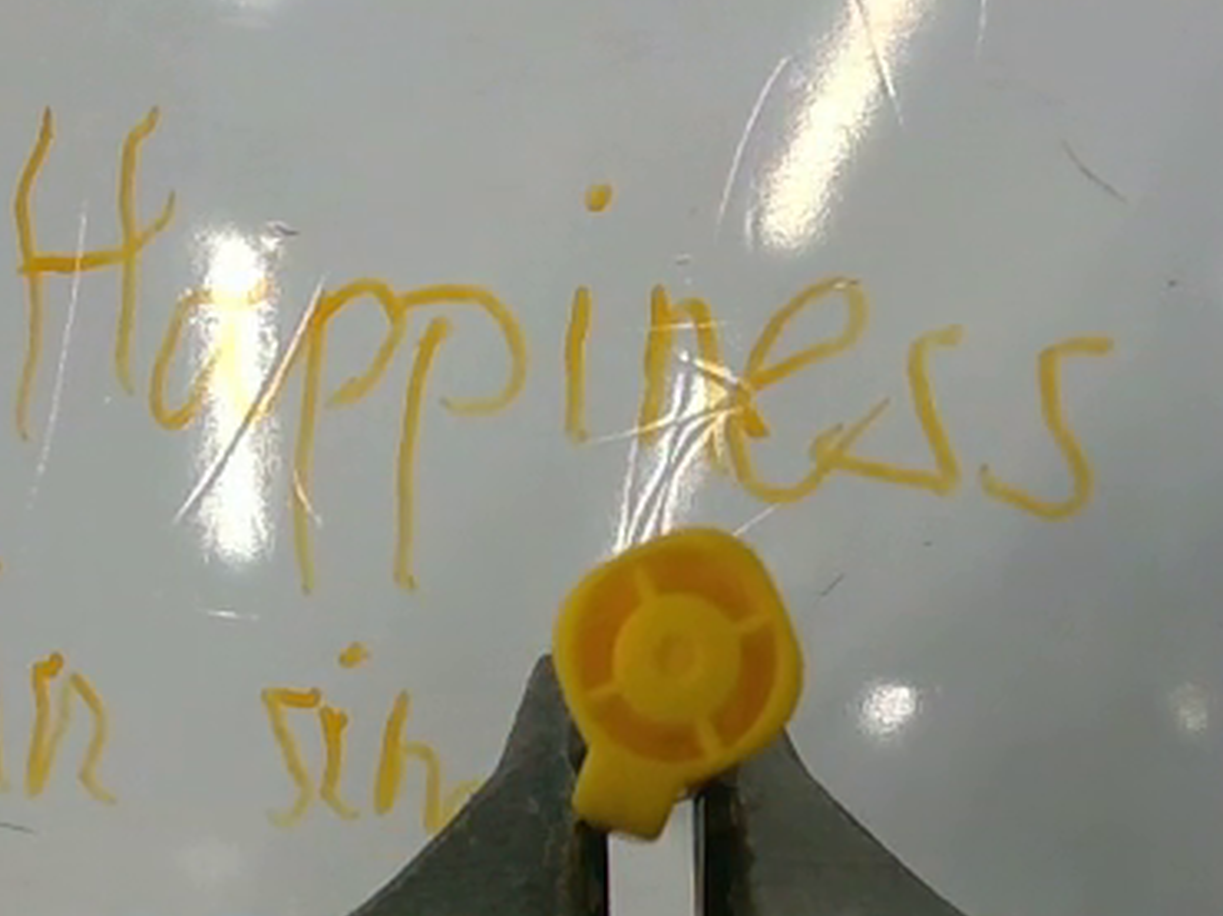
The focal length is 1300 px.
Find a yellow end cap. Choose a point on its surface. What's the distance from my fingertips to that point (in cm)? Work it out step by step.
Where the fingertips would meet: at (658, 696), depth: about 14.9 cm
Yellow end cap: at (672, 636), depth: about 8.5 cm
Forward = object depth - fingertip depth = 8.5 - 14.9 = -6.4 cm
Right of the fingertips: about 0.2 cm
Down from the fingertips: about -1.2 cm
Straight-line distance = sqrt(forward^2 + right^2 + down^2) = sqrt((-6.4)^2 + 0.2^2 + (-1.2)^2) = 6.5 cm
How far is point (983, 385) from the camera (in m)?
0.21
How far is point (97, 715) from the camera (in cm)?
25.9
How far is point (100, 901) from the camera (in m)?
0.27
